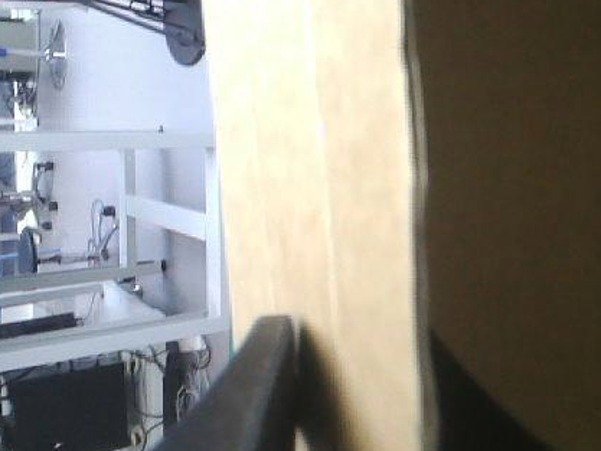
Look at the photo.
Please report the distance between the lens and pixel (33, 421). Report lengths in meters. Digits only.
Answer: 2.752
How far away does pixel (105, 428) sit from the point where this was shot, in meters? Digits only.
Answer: 2.928
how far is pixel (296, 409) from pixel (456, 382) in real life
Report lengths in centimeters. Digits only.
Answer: 3.0
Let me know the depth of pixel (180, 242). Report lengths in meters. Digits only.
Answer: 2.853
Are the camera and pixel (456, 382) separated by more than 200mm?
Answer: no
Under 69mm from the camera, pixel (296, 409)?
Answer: no
